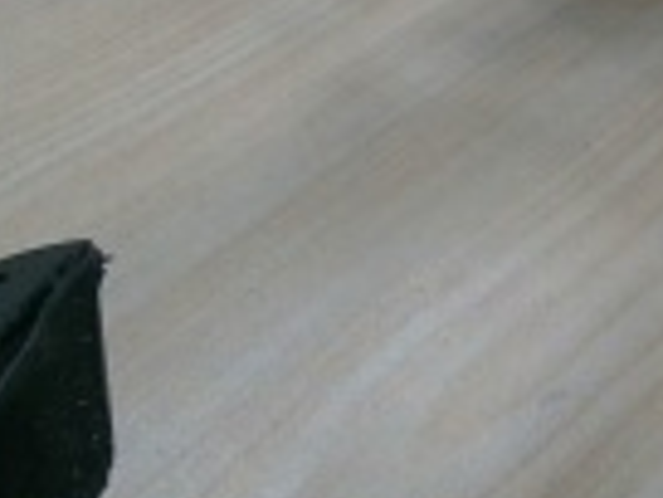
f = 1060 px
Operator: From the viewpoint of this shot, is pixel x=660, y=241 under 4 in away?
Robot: no
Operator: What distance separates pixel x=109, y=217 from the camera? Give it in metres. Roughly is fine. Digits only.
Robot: 0.17
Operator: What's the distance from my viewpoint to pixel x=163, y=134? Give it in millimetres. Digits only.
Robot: 176
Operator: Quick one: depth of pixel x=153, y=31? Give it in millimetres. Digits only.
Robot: 190
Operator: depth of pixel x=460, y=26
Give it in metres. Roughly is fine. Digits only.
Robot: 0.20
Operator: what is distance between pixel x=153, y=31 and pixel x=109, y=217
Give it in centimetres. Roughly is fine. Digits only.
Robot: 4
